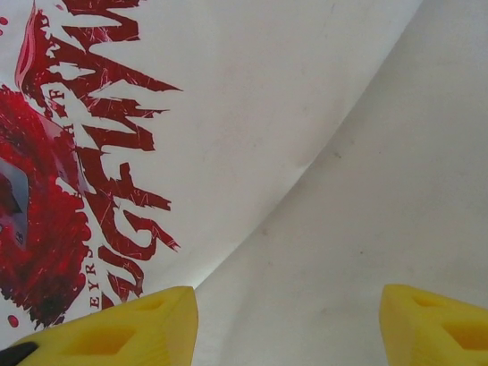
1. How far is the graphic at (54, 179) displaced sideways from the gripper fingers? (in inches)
That's 5.1 in to the left.
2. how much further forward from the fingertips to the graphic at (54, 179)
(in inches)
I'd say 4.1 in.
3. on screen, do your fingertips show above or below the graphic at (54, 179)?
The fingertips appear below the graphic at (54, 179) in the camera image.
